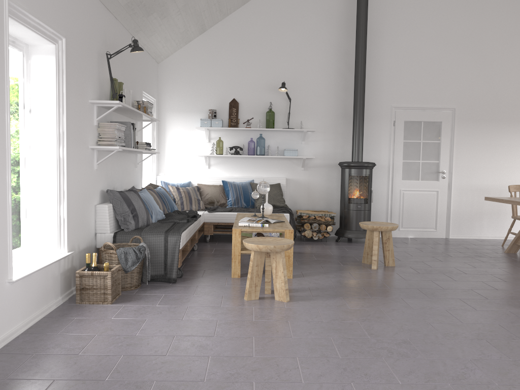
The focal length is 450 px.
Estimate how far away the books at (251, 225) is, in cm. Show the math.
Endpoints: (238, 224), (268, 225)
Actual size ≈ 31.2 cm
Apparent size = √((268 - 238)² + (225 - 224)²) = 30 px
Depth = focal length · actual size / apparent size = 450 · 31.2 / 30 = 468.0 cm
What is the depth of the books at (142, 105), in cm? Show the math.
Endpoints: (134, 106), (153, 104)
Actual size ≈ 23.2 cm
Apparent size = √((153 - 134)² + (106 - 104)²) = 19 px
Depth = focal length · actual size / apparent size = 450 · 23.2 / 19 = 549.5 cm
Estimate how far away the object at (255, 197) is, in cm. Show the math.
Endpoints: (255, 189), (255, 217)
Actual size ≈ 33.9 cm
Apparent size = 217 - 189 = 28 px
Depth = focal length · actual size / apparent size = 450 · 33.9 / 28 = 544.8 cm
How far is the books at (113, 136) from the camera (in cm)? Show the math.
Endpoints: (98, 136), (124, 136)
Actual size ≈ 25.4 cm
Apparent size = 124 - 98 = 26 px
Depth = focal length · actual size / apparent size = 450 · 25.4 / 26 = 439.6 cm
